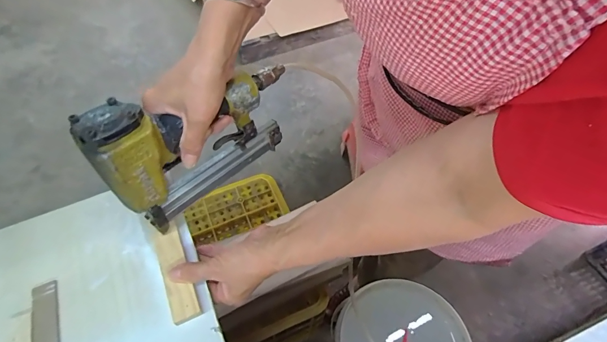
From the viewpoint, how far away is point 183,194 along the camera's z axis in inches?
15.65

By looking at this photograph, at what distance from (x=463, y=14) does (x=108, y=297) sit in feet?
1.44

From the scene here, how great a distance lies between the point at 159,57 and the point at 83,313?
1.61 m

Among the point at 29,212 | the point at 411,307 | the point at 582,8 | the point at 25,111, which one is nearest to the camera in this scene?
the point at 582,8

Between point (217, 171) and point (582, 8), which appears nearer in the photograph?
point (582, 8)

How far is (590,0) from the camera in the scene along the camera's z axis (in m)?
0.12

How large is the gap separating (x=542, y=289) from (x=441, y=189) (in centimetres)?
118.8

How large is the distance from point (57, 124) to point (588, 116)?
1845 millimetres

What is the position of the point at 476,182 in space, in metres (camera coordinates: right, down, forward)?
(0.115, 0.008, 0.228)

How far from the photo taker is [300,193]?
1267 mm

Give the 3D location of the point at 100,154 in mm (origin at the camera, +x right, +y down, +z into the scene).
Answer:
(-173, -14, 276)

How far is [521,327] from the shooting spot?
3.448 feet

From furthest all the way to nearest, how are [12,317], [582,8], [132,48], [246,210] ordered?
[132,48] → [246,210] → [12,317] → [582,8]

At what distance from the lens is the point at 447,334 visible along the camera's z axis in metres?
0.68

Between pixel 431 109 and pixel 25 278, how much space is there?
517 mm

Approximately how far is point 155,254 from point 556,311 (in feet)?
4.10

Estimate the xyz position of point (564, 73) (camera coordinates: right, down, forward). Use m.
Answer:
(0.103, -0.038, 0.136)

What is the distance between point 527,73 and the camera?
0.15m

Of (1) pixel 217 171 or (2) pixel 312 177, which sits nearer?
(1) pixel 217 171

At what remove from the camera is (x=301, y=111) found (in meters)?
1.55

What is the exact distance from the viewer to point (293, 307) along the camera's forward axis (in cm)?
77.9

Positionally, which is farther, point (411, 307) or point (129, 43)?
point (129, 43)

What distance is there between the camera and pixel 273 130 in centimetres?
47.6
